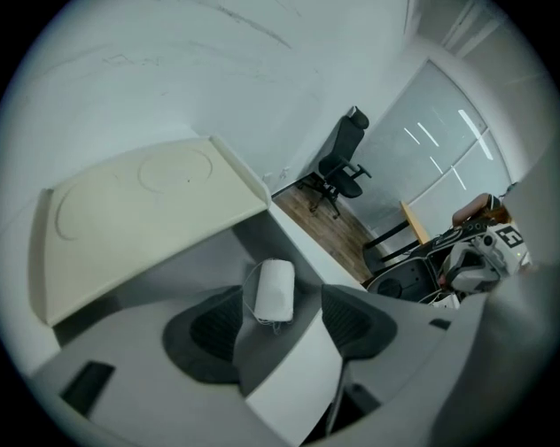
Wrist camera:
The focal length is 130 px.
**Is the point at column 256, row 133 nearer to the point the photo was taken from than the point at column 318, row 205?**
yes

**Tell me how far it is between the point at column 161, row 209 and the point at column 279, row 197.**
roughly 1.30m

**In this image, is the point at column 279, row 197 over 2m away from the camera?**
no

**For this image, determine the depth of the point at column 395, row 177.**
roughly 1.26m

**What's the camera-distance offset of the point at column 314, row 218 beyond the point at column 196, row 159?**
roughly 1.30m

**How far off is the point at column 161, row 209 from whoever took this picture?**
roughly 0.08m

